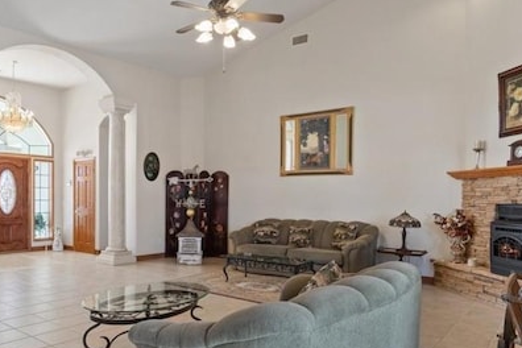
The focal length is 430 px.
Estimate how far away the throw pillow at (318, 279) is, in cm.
273.6
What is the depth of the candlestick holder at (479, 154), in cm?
593.0
